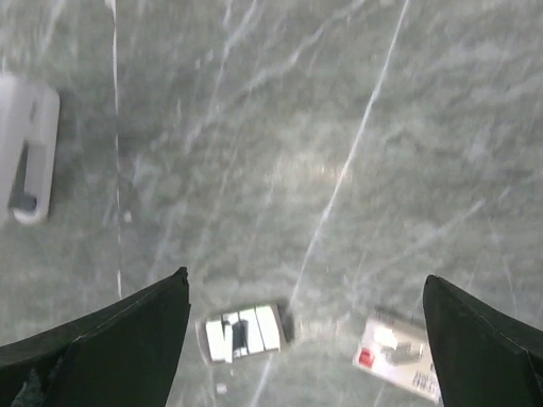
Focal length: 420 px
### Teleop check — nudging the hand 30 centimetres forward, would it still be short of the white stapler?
no

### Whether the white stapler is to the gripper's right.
no

